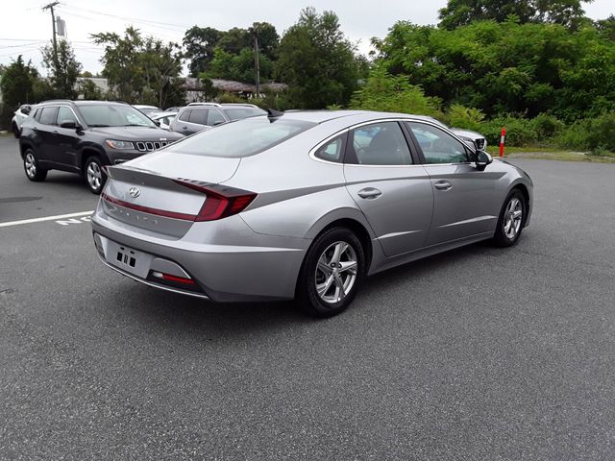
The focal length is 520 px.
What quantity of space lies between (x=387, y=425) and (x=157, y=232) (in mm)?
1947

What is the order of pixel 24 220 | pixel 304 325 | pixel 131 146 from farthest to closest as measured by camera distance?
pixel 131 146 → pixel 24 220 → pixel 304 325

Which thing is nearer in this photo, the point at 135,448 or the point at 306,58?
the point at 135,448

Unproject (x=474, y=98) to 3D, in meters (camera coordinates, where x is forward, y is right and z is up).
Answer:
(28.06, 8.97, 7.11)

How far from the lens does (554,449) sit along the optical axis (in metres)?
2.49

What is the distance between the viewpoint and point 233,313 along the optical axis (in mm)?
4066

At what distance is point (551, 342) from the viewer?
11.9 ft

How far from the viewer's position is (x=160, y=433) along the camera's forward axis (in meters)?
2.58

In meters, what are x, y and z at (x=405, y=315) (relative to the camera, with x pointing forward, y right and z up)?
(4.10, 0.77, -0.67)

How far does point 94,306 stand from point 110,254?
58 centimetres

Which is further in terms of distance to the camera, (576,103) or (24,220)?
(576,103)

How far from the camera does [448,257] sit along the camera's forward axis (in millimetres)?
5680

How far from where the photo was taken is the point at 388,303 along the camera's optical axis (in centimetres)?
434

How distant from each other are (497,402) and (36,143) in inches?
421

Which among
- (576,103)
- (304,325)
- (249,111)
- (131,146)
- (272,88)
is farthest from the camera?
(272,88)

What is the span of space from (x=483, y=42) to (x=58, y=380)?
31.2 metres

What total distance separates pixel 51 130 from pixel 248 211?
851 centimetres

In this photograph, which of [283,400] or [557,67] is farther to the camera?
[557,67]

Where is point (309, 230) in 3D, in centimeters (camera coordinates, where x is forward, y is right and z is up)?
(366, 2, 0)

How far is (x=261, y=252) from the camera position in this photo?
11.3ft

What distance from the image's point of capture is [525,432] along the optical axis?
2617 mm

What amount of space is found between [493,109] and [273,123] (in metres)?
26.4

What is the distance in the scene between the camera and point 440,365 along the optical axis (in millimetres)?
3287
